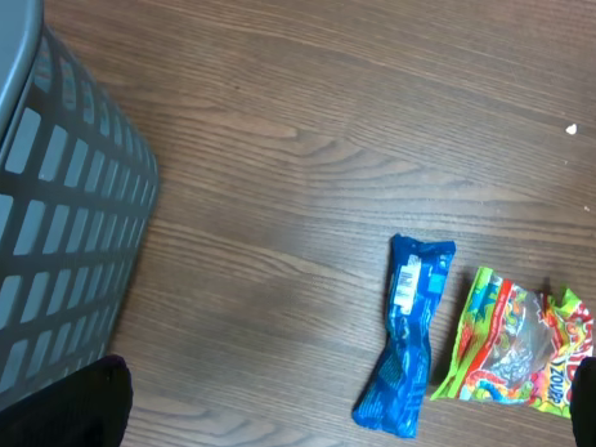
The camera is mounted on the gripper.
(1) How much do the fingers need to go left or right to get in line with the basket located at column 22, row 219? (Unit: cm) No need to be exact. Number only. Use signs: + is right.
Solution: -15
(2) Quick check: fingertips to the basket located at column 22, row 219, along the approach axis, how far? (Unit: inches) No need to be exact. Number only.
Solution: 4
